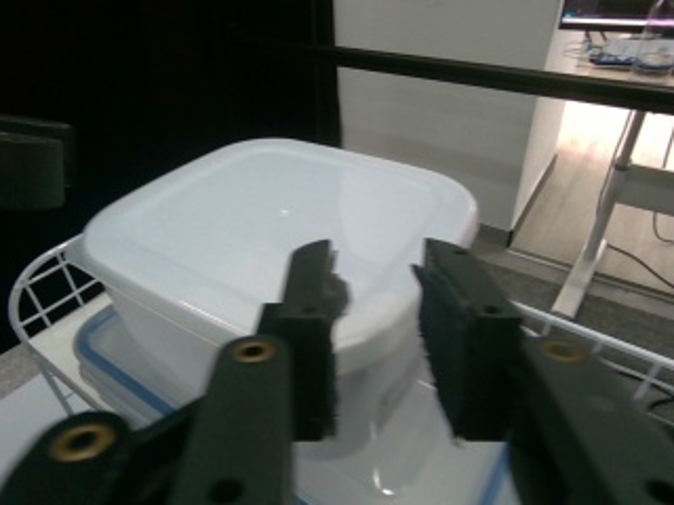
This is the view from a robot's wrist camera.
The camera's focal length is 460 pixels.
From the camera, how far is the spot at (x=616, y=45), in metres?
1.178 metres from the camera.
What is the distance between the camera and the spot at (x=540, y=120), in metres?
The depth is 1.534 metres.
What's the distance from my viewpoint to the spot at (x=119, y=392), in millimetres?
The spot at (x=119, y=392) sits about 194 millimetres away.
